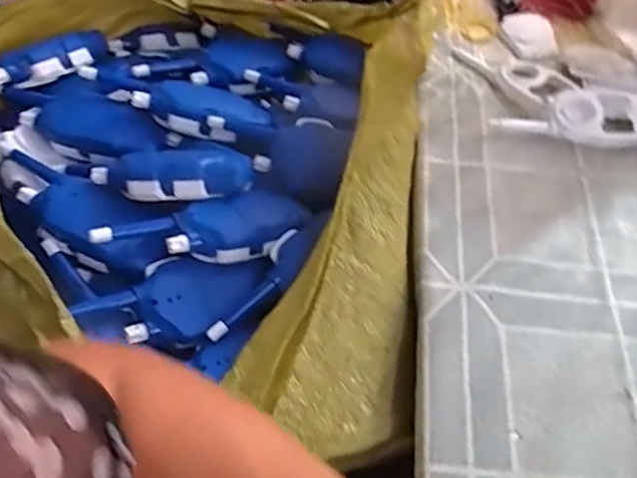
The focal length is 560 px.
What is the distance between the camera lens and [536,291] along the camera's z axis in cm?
42.4

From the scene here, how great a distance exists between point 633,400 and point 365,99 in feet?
0.918

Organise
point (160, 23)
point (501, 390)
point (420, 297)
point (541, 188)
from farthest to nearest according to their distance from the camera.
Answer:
1. point (160, 23)
2. point (541, 188)
3. point (420, 297)
4. point (501, 390)

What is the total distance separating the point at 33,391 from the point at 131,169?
257 millimetres

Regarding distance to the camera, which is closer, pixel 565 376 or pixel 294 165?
pixel 565 376

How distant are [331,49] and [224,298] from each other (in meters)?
0.263

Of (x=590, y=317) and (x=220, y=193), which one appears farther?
(x=220, y=193)

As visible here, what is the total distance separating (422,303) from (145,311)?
0.203m

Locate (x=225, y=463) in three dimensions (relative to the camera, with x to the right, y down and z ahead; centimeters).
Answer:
(-4.2, 10.0, 25.5)

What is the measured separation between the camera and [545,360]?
39.2cm

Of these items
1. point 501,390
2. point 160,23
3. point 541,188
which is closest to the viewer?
point 501,390

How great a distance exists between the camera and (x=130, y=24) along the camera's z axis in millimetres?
608

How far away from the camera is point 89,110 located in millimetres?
515

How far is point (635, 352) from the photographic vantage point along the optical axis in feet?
1.295

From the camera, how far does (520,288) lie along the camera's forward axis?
0.425 m

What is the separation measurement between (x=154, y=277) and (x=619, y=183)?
0.398 m

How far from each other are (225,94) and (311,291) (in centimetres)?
24.5

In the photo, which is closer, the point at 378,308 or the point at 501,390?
the point at 501,390

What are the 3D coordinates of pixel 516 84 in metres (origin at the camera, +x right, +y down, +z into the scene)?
(0.192, -0.149, 0.540)

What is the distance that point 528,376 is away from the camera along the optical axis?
1.263ft

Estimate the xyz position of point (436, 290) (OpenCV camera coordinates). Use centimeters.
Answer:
(9.0, 3.9, 42.6)

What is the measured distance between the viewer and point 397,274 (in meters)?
0.440

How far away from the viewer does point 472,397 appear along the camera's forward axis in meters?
0.378
